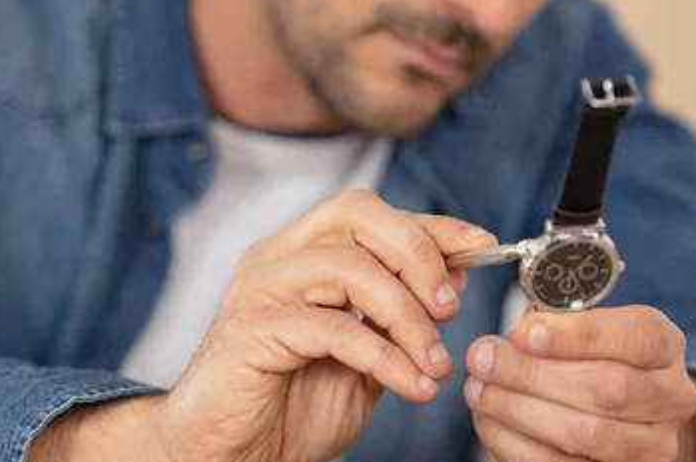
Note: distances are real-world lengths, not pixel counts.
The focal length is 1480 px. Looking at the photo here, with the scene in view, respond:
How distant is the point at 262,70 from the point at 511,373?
2.86 ft

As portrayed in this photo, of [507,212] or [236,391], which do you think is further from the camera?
[507,212]

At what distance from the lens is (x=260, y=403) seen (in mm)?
1008

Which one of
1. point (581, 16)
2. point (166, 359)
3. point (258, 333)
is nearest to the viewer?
point (258, 333)

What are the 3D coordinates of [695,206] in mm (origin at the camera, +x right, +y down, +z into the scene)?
(401, -29, 1722)

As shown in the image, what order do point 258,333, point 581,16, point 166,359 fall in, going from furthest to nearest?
1. point 581,16
2. point 166,359
3. point 258,333

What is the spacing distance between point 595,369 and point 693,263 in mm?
602

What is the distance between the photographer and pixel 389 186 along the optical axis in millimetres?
1778

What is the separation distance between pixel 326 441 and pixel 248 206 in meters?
0.68

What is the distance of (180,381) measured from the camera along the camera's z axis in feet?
3.40

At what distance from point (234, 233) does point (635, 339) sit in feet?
2.48

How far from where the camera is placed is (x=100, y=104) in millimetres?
1669

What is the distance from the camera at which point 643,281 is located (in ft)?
5.27

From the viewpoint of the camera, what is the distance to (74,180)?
5.37ft

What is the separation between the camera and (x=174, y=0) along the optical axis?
1743 millimetres

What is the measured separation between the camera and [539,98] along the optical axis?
187 centimetres

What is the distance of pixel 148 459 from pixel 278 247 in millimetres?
176

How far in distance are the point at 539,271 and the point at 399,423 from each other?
0.76m

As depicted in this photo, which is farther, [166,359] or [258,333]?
[166,359]

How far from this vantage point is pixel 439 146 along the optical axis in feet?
5.89

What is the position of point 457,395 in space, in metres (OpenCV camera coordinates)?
(0.12, 0.19, 1.68)

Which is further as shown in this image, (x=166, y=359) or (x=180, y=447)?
(x=166, y=359)

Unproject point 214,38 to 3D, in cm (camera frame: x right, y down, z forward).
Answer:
(-16, -24, 182)
